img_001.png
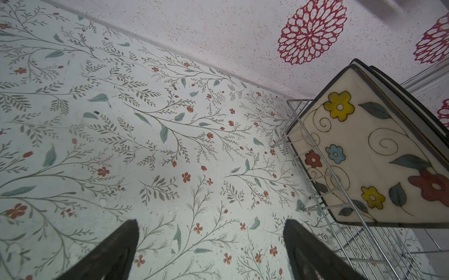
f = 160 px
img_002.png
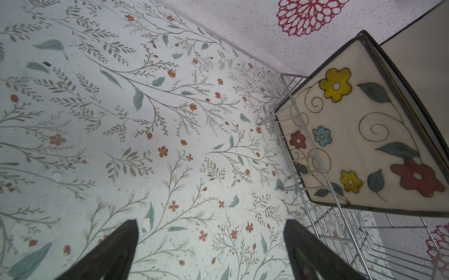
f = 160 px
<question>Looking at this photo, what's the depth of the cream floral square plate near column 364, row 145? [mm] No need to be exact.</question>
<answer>223 mm, roughly.</answer>
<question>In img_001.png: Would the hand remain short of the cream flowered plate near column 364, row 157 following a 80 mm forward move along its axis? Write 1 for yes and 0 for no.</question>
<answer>1</answer>
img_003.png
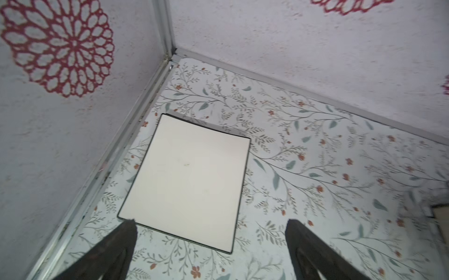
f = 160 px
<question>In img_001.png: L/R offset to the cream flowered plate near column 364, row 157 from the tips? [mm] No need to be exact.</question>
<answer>It's 244 mm right.</answer>
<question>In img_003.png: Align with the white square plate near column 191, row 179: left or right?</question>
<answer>Left, that's it.</answer>
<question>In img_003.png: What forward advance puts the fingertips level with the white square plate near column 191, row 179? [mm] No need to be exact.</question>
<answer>That'd be 200 mm.</answer>
